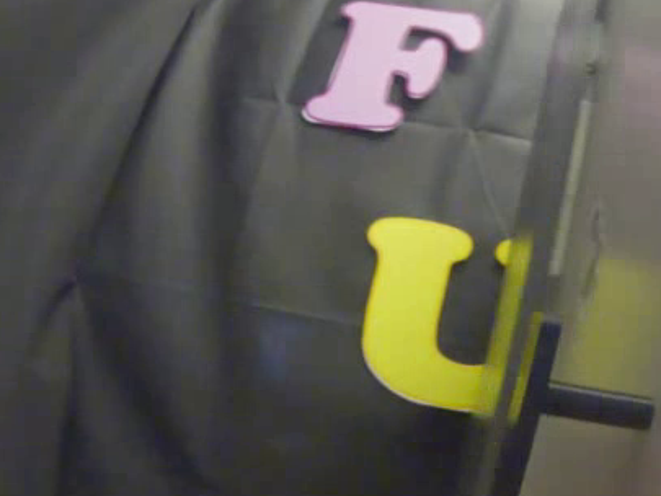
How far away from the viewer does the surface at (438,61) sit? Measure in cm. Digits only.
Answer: 79.3
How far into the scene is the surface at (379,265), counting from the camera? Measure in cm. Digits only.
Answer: 69.7
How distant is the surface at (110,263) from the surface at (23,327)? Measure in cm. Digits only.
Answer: 18.9
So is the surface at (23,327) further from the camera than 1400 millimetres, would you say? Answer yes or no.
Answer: no
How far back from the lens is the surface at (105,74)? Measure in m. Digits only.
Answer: 0.832
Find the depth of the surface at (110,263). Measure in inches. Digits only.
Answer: 31.3
